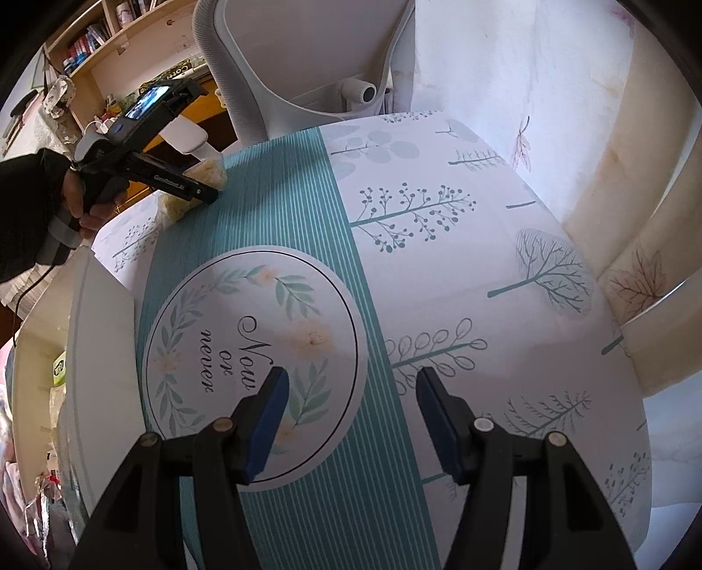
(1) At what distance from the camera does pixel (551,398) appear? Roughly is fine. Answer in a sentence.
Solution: I'd estimate 148 mm.
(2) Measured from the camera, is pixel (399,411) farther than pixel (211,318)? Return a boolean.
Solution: False
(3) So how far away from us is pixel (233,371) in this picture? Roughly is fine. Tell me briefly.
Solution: 183 mm, roughly.
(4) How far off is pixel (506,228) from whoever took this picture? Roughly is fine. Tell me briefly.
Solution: Roughly 218 mm.
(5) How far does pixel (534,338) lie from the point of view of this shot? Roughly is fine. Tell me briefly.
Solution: 171 mm, roughly.
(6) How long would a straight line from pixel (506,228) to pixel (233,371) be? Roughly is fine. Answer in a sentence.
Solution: They're about 268 mm apart.
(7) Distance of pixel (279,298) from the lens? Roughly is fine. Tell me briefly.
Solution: Estimated at 207 mm.
